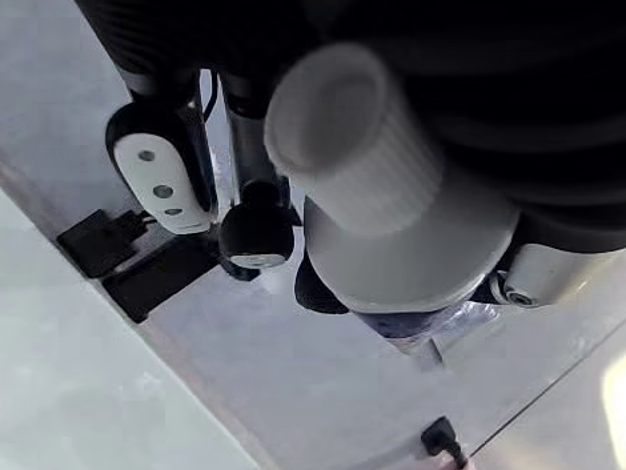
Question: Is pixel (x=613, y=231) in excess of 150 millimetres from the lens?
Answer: nope

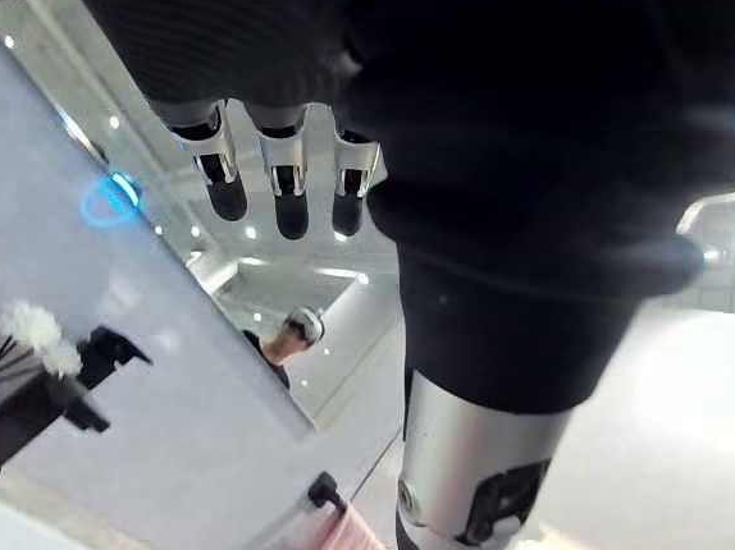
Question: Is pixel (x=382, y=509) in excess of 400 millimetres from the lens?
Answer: yep

